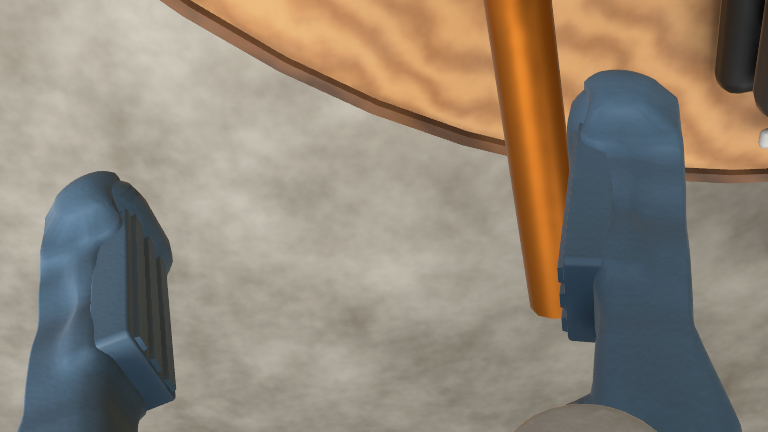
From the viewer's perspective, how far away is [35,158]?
1492mm

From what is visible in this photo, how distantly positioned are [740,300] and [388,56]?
1.674 m

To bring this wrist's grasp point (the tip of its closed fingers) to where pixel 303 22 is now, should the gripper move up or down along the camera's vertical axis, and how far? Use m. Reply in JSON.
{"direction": "up", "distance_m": 0.120}

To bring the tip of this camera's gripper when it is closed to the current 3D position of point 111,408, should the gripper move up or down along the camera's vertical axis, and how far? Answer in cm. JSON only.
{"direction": "down", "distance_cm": 3.3}

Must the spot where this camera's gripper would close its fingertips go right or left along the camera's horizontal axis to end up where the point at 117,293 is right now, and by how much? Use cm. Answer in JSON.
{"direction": "left", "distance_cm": 3.3}

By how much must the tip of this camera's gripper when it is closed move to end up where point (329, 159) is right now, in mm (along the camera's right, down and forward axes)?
(-114, -115, 1384)

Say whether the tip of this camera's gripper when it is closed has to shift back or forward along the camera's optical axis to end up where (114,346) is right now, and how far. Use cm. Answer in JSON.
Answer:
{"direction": "back", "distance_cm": 3.0}

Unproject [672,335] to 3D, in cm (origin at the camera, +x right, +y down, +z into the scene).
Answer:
(3.1, 1.3, 7.5)

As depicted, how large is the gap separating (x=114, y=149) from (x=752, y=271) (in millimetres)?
1560

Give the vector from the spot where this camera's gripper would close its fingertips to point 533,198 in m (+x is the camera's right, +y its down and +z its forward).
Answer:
(0.059, 0.002, 0.127)

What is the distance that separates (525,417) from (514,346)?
35.4 centimetres

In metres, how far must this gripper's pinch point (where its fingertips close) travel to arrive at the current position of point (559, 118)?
0.136

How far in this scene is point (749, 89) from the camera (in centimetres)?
45.7

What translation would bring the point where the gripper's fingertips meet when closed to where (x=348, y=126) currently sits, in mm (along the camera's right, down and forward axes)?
(-70, -180, 1330)

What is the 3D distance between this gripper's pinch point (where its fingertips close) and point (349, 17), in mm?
354

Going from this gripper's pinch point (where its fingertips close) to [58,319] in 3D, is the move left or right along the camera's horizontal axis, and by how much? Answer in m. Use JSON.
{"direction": "left", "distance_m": 0.042}

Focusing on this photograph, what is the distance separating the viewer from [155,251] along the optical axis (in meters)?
0.122

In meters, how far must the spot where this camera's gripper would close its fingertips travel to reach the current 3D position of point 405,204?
1.470

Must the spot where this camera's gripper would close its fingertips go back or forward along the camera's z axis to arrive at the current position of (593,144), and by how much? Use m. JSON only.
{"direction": "back", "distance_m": 0.023}

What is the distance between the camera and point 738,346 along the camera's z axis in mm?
1944
